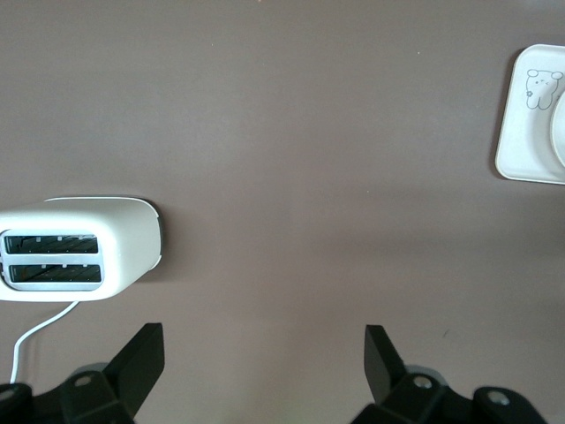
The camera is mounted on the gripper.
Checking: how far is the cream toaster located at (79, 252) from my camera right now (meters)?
about 0.492 m
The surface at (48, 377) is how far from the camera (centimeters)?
about 67.5 cm
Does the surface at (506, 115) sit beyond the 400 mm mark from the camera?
yes
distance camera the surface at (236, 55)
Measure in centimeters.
about 56.8 cm
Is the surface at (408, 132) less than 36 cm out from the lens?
no
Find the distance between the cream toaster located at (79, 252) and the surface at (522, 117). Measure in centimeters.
about 74.3 cm
